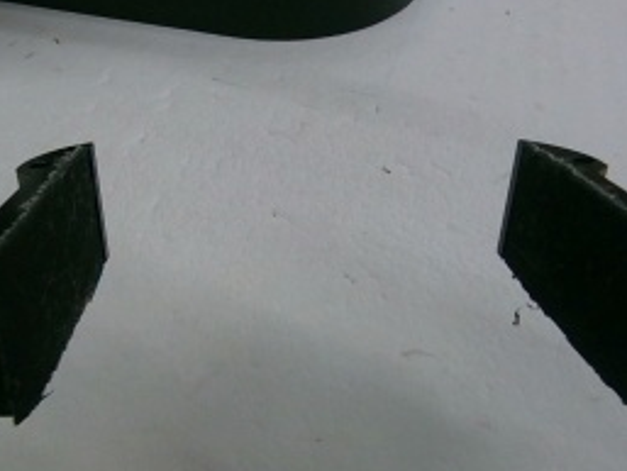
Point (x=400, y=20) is 0.000 m above the table.
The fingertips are 0.036 m off the table.
